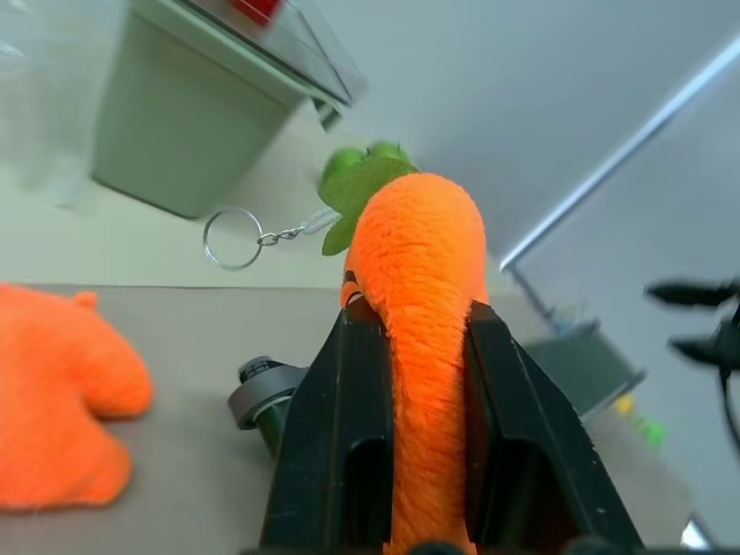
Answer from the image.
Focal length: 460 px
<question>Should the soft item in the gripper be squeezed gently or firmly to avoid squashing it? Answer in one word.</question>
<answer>Gently</answer>
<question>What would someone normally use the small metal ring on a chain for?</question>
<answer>Holding keys</answer>
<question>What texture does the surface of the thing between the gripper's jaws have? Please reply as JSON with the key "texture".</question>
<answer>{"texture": "fuzzy"}</answer>
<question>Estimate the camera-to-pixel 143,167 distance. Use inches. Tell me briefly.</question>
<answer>Roughly 12.8 inches.</answer>
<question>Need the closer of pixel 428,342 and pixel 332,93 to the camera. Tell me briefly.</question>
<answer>I'd say pixel 428,342.</answer>
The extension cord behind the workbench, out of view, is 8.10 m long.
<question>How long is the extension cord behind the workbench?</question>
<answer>8.10 m</answer>
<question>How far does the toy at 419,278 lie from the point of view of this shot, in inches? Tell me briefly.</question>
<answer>Roughly 3.1 inches from the viewpoint.</answer>
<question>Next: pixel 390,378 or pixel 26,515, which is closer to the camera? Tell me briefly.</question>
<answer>Should be pixel 390,378.</answer>
